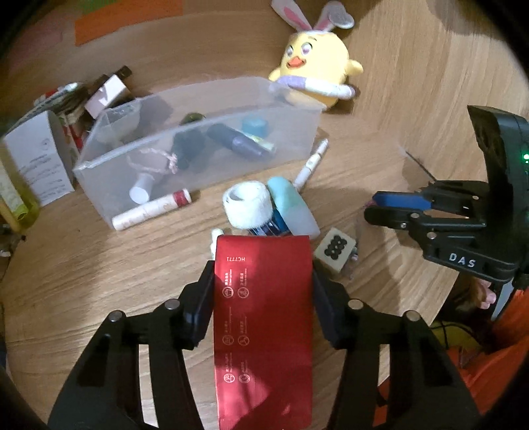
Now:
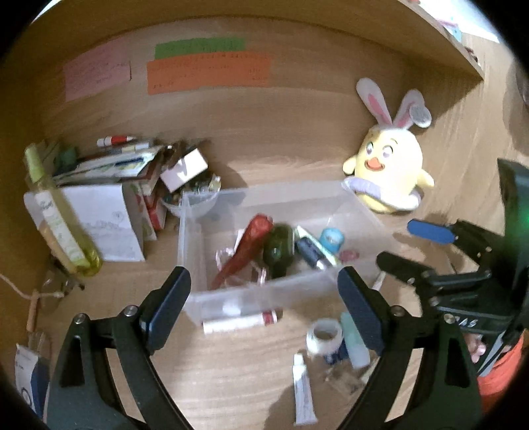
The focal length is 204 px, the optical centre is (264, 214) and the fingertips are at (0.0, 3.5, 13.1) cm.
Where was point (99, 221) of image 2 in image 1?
[32, 160]
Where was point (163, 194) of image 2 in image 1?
[88, 126]
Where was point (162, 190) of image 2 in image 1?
[88, 123]
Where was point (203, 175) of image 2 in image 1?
[124, 98]
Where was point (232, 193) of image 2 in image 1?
[146, 100]
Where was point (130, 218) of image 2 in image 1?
[55, 143]
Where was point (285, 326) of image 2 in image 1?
[202, 206]
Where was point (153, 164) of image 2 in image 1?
[79, 99]
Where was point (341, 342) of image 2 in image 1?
[271, 206]
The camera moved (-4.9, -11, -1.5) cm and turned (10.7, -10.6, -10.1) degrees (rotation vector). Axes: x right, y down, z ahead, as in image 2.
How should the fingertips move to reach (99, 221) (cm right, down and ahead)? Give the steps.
In image 1: (32, 160)
Lens distortion: too large to triangulate
Depth by eye ≈ 21.3 cm
Right of the camera ≈ -22.9 cm
Down from the camera ≈ 1.0 cm
Offset = (right, down, depth) - fingertips = (-22.9, 1.0, 21.3) - (0.0, 3.5, 13.1) = (-22.9, -2.5, 8.2) cm
Between the fingers? no
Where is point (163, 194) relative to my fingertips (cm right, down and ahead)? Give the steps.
In image 1: (88, 126)
Lens distortion: too large to triangulate
Depth by eye ≈ 29.9 cm
Right of the camera ≈ -16.3 cm
Down from the camera ≈ -3.2 cm
Offset = (right, down, depth) - fingertips = (-16.3, -3.2, 29.9) - (0.0, 3.5, 13.1) = (-16.3, -6.7, 16.8) cm
Between the fingers? no
